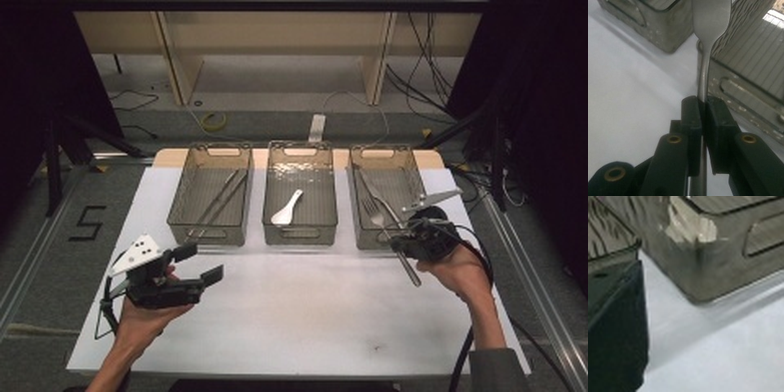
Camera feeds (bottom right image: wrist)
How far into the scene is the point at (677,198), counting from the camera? Looks like 27.4 cm.
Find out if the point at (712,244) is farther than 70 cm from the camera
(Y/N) N
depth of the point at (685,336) It's roughly 28.7 cm from the lens.
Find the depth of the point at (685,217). Estimated at 27.5 cm.
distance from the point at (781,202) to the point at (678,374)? ~12.6 cm
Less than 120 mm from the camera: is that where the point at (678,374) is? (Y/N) N
